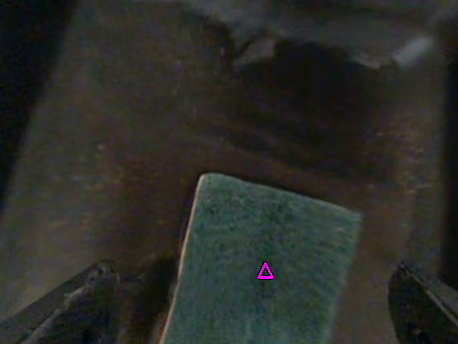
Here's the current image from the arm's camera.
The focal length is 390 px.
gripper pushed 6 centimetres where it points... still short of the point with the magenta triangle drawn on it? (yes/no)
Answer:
no
